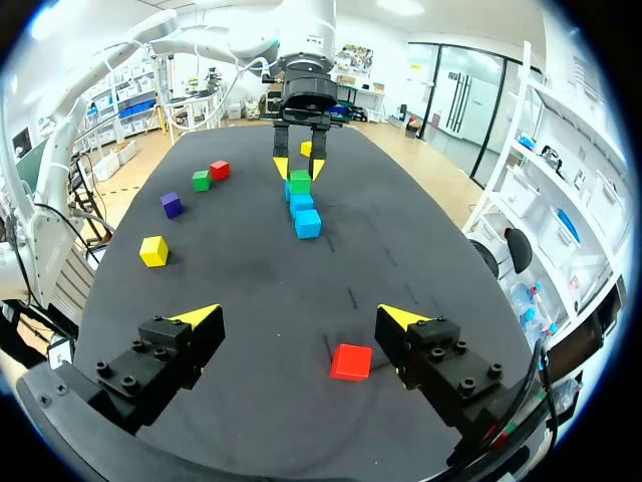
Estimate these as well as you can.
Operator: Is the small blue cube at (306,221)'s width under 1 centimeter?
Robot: Nope.
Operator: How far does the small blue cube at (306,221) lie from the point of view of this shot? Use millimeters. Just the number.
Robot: 291
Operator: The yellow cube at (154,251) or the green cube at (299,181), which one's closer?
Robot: yellow cube
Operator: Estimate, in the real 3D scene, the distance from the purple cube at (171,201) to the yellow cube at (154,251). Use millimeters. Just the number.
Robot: 112
